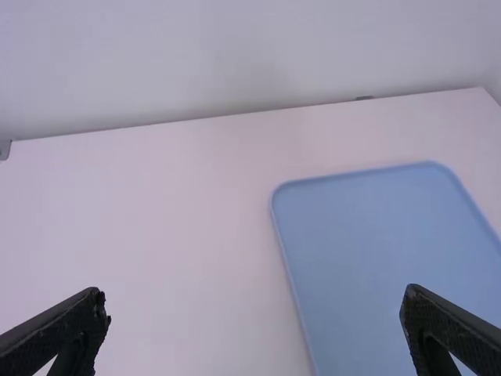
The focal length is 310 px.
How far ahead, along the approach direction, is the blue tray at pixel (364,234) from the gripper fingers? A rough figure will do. 25 cm
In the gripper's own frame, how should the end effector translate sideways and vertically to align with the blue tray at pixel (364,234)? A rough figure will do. 14 cm right, then 14 cm down
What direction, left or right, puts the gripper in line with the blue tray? right
